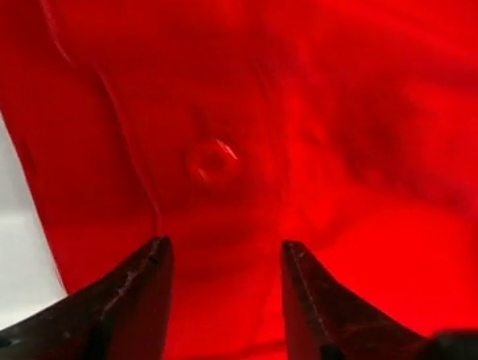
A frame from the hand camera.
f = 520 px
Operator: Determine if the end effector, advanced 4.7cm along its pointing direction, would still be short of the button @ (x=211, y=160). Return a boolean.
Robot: False
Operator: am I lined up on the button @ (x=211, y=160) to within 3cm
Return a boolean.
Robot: True
